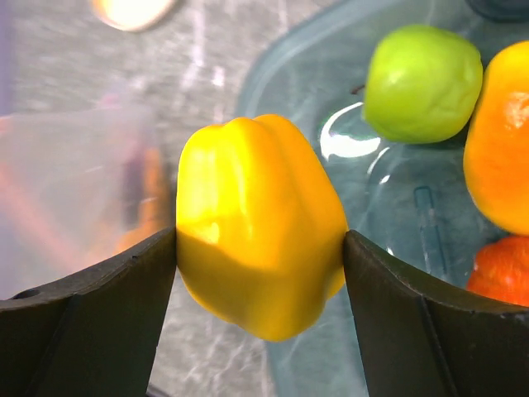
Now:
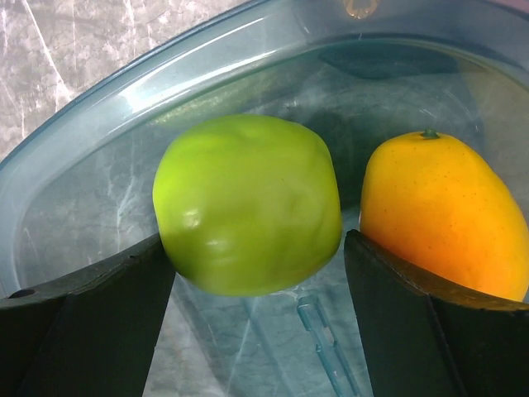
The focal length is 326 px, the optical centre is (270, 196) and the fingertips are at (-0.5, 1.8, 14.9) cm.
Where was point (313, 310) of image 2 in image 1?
[426, 194]
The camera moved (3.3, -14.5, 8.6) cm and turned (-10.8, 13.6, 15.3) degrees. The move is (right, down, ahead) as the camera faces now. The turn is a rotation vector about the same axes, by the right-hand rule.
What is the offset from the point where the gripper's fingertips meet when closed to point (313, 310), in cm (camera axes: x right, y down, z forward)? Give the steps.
Same point in image 1: (426, 194)
Lens distortion: small
With the camera's turn undone = (426, 194) rotated by (10.8, -13.6, -15.3) degrees = (329, 105)
Parallax in y = 105 − 310 = -205 px
Pixels from centre = 105 − 196 = -91 px
Depth = (focal length × move down − pixels from centre × move ahead) ÷ parallax = (326 × (-14.5) − (-91) × 8.6) ÷ (-205) = (-4727 − (-782.6)) ÷ (-205) = -3944.4 ÷ (-205) = 19.2 cm
Right of the camera = (x − centre x) × depth ÷ focal length = (313 − 270) × 19.2 ÷ 326 = 2.5 cm
Down from the camera = (y − centre y) × depth ÷ focal length = (310 − 196) × 19.2 ÷ 326 = 6.7 cm
Offset = (right, down, depth) − fingertips = (2.5, 6.7, 19.2) − (-0.5, 1.8, 14.9) = (3.0, 4.9, 4.3) cm
Between the fingers? no
